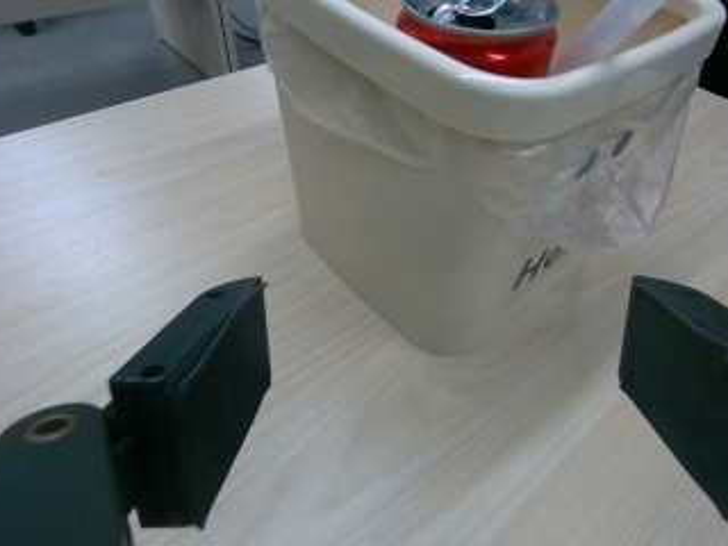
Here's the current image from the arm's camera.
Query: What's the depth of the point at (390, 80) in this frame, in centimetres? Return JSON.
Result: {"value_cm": 15.6}
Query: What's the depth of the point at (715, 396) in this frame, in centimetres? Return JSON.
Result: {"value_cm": 6.8}
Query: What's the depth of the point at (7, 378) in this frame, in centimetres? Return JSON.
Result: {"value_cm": 24.0}
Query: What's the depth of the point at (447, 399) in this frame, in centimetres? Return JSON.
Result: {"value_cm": 23.3}
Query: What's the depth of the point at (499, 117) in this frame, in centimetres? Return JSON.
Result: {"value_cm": 13.9}
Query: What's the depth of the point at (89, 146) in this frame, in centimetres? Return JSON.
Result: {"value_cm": 36.7}
